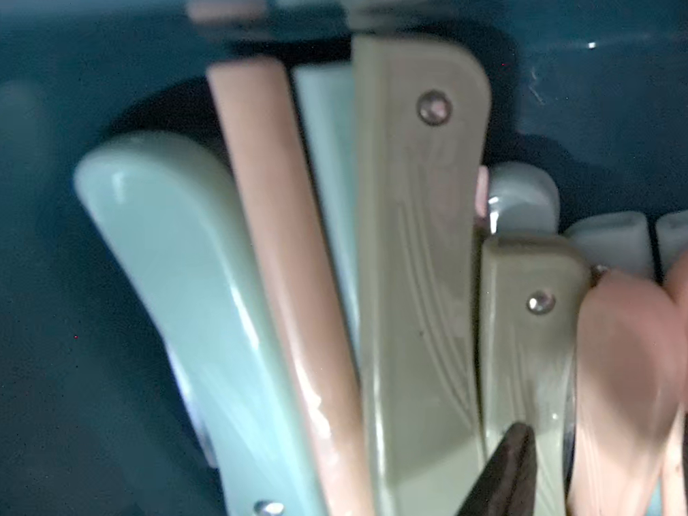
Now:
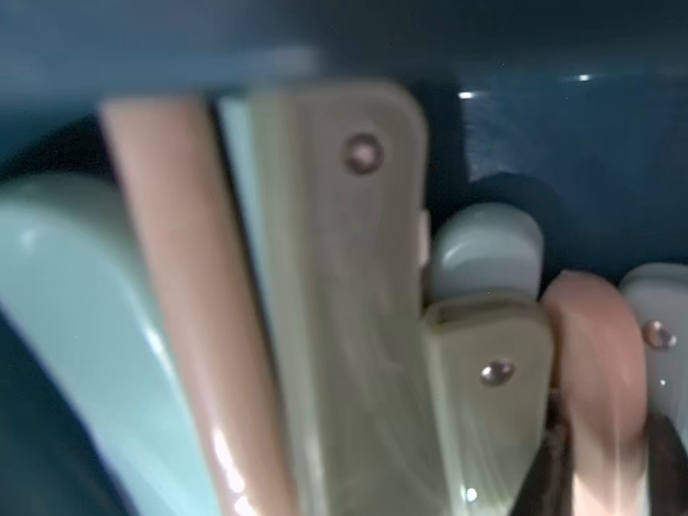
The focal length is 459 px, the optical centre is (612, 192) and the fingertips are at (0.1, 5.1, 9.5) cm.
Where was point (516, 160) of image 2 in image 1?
[528, 123]
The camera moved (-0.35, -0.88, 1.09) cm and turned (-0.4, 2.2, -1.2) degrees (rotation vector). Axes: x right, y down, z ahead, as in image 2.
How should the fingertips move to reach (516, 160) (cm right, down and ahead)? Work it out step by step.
Same point in image 1: (528, 123)
Lens distortion: small
Corrected for the turn = (528, 123) rotated by (0.4, -2.2, 1.2) degrees = (511, 117)
Shift in y = 117 − 160 = -43 px
Pixels from centre = 117 − 192 = -75 px
Depth = (focal length × move down − pixels from centre × move ahead) ÷ shift = (459 × (-0.88) − (-75) × 1.09) ÷ (-43) = (-403.92 − (-81.75)) ÷ (-43) = -322.17 ÷ (-43) = 7.5 cm
Right of the camera = (x − centre x) × depth ÷ focal length = (516 − 612) × 7.5 ÷ 459 = -1.6 cm
Down from the camera = (y − centre y) × depth ÷ focal length = (160 − 192) × 7.5 ÷ 459 = -0.5 cm
Offset = (right, down, depth) − fingertips = (-1.6, -0.5, 7.5) − (0.1, 5.1, 9.5) = (-1.7, -5.6, -2.0) cm
Would the fingertips close on that exact spot? no
